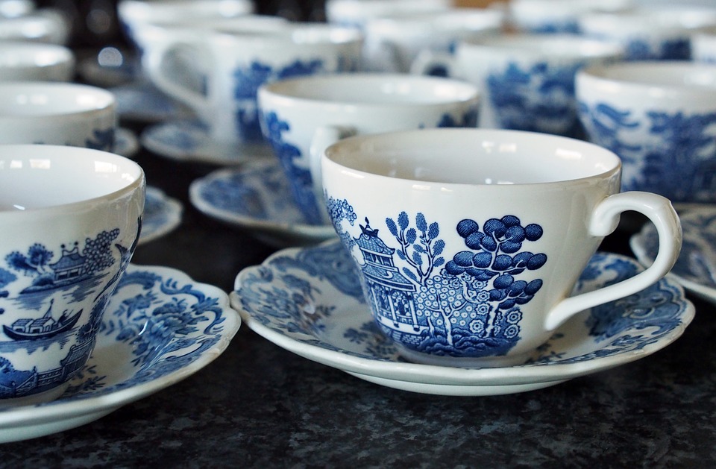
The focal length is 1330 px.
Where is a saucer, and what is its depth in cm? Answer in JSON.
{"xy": [357, 346], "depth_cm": 40.9}
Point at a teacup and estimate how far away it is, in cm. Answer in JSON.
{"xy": [480, 236], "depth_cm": 36.9}
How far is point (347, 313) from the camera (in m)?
0.43
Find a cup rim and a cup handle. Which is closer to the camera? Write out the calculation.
Cup rim: pixel (473, 134), depth ~ 43.6 cm
Cup handle: pixel (607, 227), depth ~ 37.7 cm
Comparison: 37.7 < 43.6
Closer to the camera: cup handle
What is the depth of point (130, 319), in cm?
40.5
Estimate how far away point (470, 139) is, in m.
0.44
